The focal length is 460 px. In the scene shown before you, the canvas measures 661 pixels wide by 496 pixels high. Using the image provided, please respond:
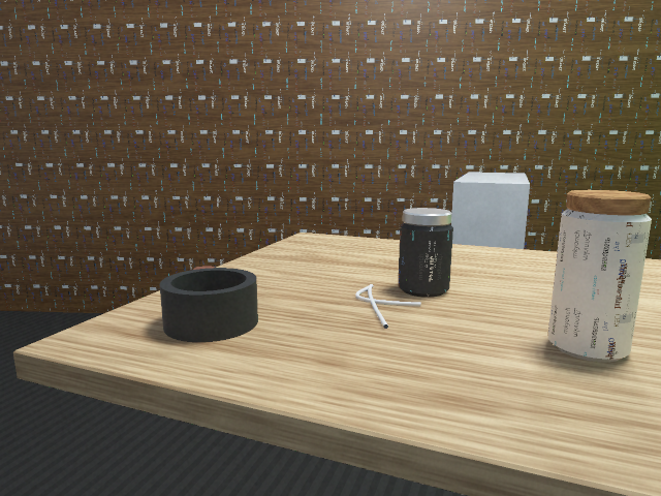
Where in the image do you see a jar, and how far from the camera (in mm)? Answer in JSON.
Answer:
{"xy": [599, 273], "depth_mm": 384}

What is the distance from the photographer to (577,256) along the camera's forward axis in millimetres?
394

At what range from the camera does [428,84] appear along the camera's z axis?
2.597 meters

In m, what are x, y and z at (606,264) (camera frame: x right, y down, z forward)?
(0.229, 0.013, 0.381)

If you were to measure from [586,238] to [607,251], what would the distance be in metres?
0.019

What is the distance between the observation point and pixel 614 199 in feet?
1.219

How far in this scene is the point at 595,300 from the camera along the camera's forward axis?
0.390m

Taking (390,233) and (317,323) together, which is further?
(390,233)

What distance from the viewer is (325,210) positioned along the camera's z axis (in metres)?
2.790

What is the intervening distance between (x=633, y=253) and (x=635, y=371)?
100mm

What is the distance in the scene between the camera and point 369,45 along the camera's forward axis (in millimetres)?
2572

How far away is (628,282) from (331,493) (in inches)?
53.12

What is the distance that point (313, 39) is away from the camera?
2583 mm

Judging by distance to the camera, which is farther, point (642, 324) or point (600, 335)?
point (642, 324)

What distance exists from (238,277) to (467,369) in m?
0.259

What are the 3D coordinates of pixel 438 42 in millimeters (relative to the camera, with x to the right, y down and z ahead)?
(597, -1135, 2547)

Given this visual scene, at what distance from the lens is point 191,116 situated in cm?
271.7

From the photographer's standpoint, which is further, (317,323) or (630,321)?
(317,323)
